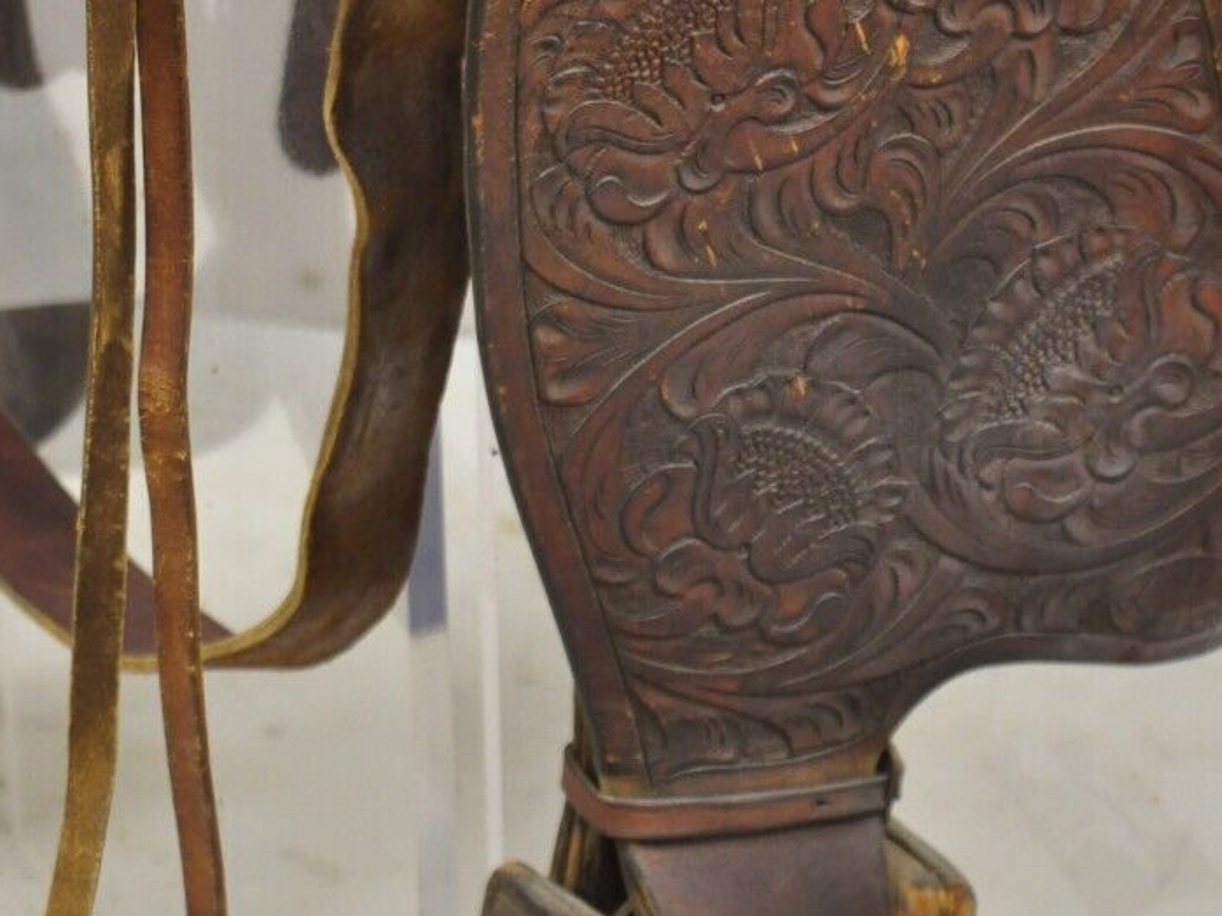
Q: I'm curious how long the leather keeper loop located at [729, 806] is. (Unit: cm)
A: About 7.6 centimetres.
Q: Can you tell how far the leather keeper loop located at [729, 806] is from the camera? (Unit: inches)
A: 42.9 inches from the camera.
